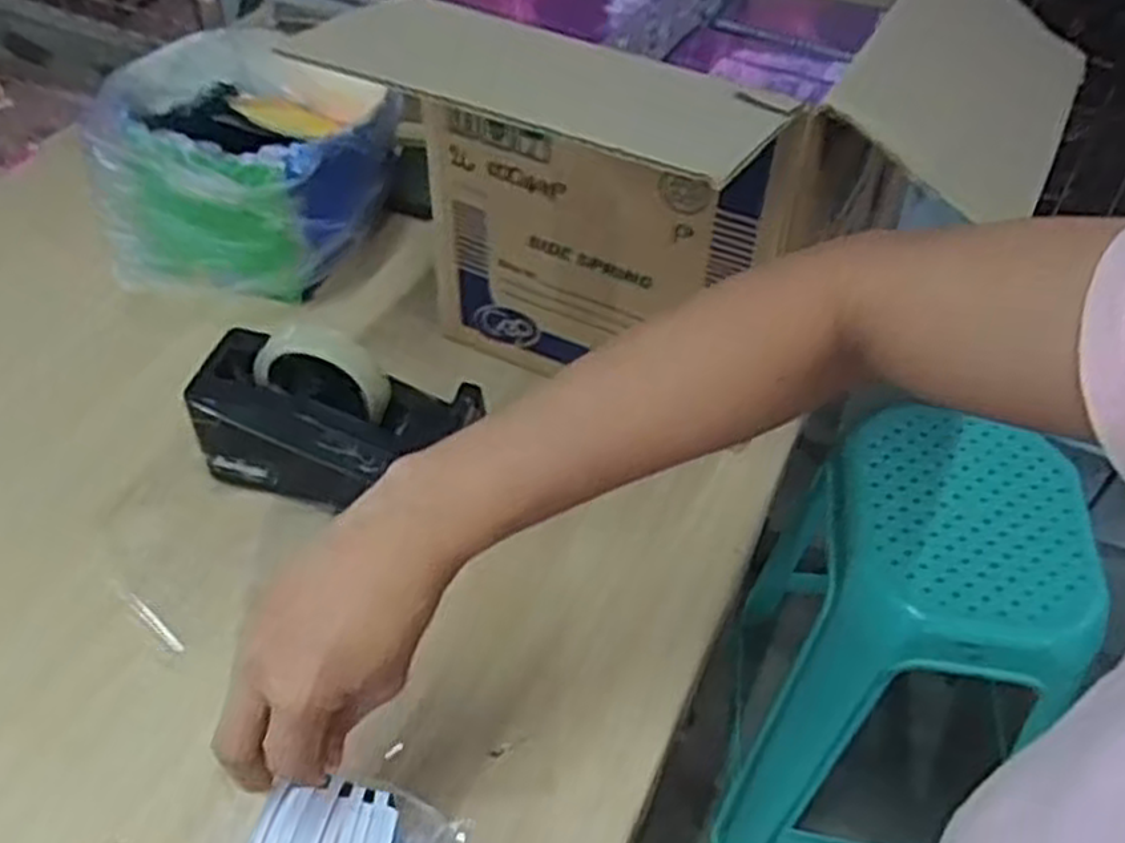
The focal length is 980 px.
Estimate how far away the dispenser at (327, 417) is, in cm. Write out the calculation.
Opposite edges: (210, 351), (480, 418)
True size ≈ 19.3 cm
Apparent size = √((480 - 210)² + (418 - 351)²) = 278 px
Depth = focal length × true size / apparent size = 980 × 19.3 / 278 = 68.0 cm
